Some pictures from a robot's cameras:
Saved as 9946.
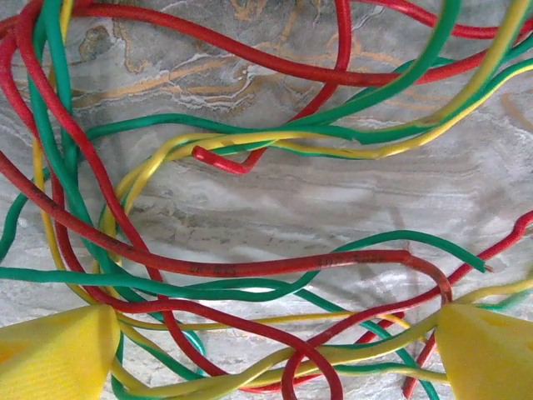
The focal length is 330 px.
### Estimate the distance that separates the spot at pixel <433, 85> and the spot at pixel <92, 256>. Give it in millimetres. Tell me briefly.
119 millimetres or so.

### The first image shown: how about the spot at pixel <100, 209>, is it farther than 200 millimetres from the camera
No

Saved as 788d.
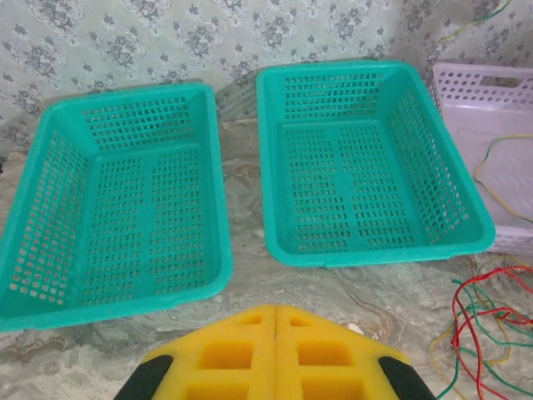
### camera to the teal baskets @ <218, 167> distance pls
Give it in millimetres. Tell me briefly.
About 427 millimetres.

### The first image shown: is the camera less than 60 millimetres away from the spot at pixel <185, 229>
No

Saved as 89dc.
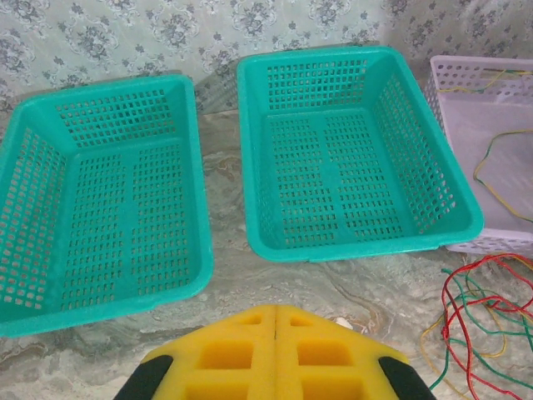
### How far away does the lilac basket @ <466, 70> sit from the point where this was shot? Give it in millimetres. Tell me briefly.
555 millimetres.

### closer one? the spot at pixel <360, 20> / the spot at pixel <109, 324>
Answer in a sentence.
The spot at pixel <109, 324> is nearer.

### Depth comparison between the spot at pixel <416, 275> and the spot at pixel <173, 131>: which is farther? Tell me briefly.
Probably the spot at pixel <173, 131>.

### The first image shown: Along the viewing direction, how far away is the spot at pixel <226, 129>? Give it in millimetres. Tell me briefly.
Approximately 96 millimetres.

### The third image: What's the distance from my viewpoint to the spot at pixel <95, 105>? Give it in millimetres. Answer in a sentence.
The depth is 504 millimetres.

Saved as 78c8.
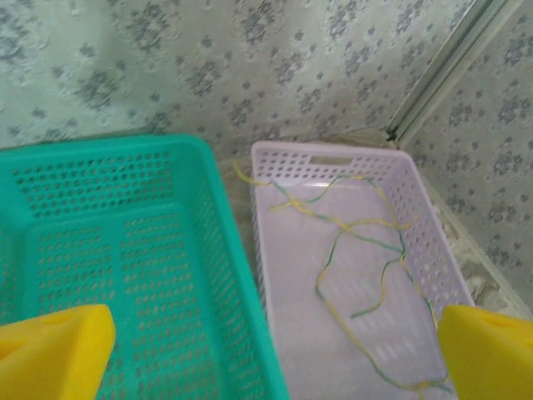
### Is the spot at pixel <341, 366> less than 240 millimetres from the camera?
No

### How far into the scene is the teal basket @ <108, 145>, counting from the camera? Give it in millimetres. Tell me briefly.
About 369 millimetres from the camera.

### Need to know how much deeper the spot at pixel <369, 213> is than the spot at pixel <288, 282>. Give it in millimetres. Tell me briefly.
Approximately 93 millimetres.

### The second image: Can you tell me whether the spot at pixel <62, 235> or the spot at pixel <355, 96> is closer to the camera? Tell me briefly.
The spot at pixel <62, 235>, I think.

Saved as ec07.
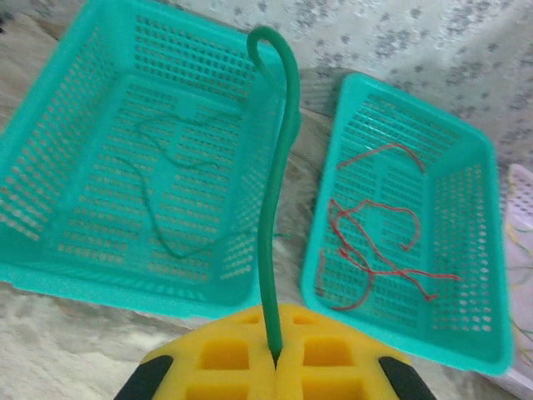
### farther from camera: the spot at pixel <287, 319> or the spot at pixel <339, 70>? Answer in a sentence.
I think the spot at pixel <339, 70>.

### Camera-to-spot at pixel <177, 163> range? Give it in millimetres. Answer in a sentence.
It's about 440 millimetres away.

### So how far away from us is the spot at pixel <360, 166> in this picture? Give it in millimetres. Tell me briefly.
Approximately 538 millimetres.

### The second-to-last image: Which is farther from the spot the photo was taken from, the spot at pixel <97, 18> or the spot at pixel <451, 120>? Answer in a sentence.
The spot at pixel <451, 120> sits farther back.

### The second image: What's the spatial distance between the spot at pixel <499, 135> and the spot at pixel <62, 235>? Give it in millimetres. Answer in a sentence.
It's about 734 millimetres.

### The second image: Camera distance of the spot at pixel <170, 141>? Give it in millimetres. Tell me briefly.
579 millimetres or so.

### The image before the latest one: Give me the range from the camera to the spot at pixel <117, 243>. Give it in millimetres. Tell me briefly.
Maybe 416 millimetres.

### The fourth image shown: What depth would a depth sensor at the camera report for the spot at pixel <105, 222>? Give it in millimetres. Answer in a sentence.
I'd say 426 millimetres.

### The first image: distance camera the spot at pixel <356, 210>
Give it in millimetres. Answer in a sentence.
It's 108 millimetres away.

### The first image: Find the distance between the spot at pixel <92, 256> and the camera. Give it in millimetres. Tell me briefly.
102 millimetres from the camera.

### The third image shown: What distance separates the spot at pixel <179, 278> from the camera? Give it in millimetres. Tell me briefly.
Close to 434 millimetres.

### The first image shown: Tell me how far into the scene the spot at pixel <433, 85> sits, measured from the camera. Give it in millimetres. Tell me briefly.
Approximately 100 millimetres.

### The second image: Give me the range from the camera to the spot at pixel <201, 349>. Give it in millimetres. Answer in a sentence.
The camera is 67 millimetres from the spot at pixel <201, 349>.

